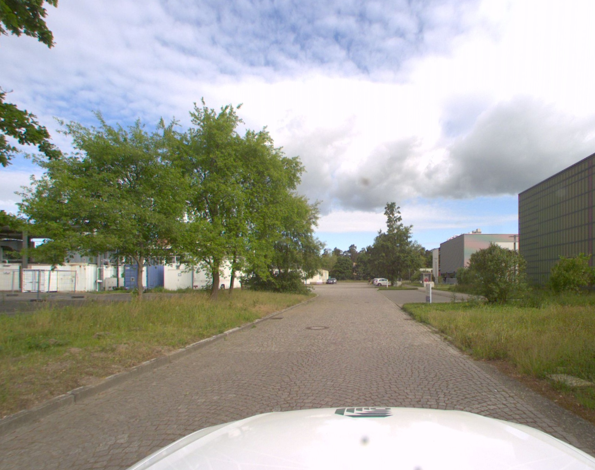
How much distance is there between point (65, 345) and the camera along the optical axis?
7283 mm

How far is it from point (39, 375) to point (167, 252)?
12473 mm

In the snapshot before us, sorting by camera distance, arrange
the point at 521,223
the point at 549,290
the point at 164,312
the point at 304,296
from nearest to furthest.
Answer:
the point at 164,312, the point at 549,290, the point at 304,296, the point at 521,223

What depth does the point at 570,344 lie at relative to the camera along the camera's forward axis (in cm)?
526

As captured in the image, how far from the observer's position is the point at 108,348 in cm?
686

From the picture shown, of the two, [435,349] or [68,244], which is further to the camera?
[68,244]

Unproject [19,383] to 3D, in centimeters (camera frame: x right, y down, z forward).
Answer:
(-354, 195, 497)

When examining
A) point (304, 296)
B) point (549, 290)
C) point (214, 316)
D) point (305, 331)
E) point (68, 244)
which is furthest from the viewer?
point (304, 296)

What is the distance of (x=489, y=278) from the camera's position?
15.4m

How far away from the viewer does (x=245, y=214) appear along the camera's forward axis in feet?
61.4

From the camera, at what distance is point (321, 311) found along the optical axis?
16.9m

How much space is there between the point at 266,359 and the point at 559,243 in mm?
29735

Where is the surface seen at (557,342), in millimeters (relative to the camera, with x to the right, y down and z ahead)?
(4474, 1789, 5018)

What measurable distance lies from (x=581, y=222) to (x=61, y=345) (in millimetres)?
30836

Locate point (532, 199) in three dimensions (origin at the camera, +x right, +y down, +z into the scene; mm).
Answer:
(23215, -3609, 30769)

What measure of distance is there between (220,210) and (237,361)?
50.9 ft

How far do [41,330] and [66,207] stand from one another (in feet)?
21.5

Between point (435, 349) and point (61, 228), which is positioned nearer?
point (435, 349)

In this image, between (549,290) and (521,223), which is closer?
(549,290)

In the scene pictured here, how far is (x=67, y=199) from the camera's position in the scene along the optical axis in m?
13.9

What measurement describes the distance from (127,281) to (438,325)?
1401 inches

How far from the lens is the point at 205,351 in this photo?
8.07 m

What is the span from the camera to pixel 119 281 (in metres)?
42.5
